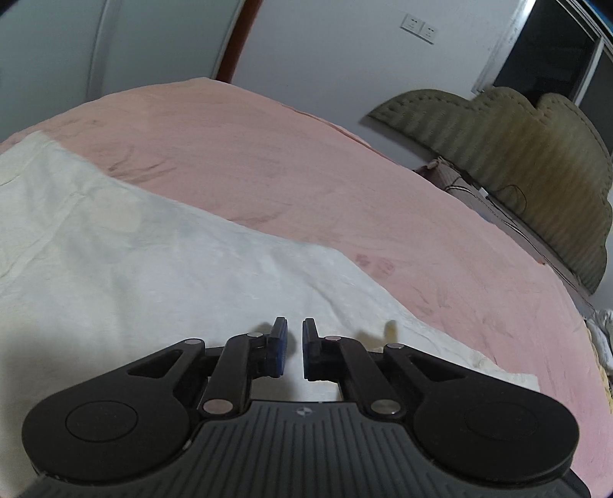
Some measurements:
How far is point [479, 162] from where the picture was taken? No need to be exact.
123 cm
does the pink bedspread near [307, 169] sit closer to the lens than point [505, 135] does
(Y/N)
Y
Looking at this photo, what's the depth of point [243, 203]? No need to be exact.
27 cm
